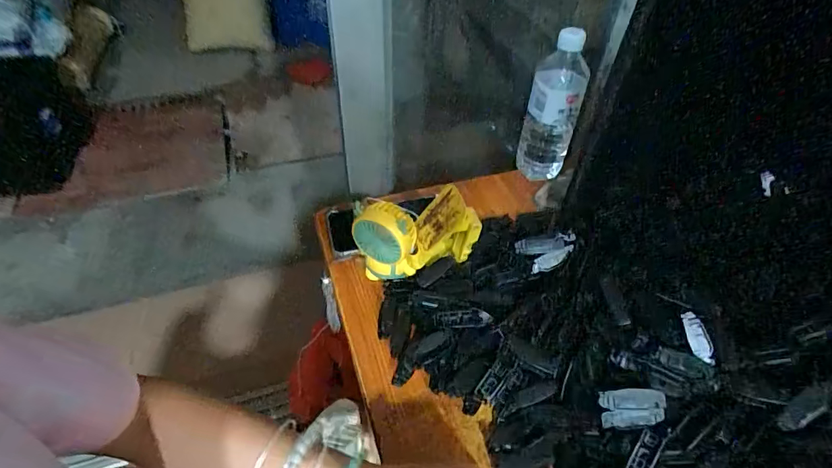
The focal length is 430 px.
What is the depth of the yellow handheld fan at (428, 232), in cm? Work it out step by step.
Edges: (354, 243), (480, 220)
Physical size ≈ 14.5 cm
Apparent size = √((480 - 354)² + (243 - 220)²) = 128 px
Depth = focal length × physical size / apparent size = 430 × 14.5 / 128 = 48.7 cm
